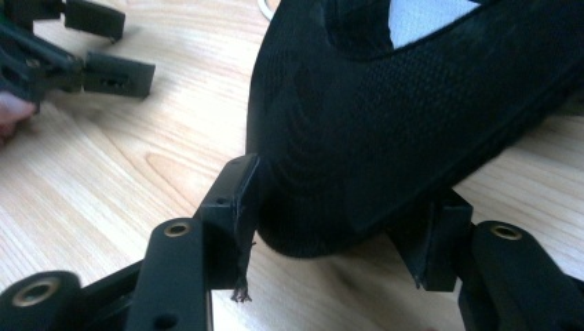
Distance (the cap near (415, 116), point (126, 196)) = 157 mm
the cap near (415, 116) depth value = 71 mm
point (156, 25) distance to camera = 262 mm
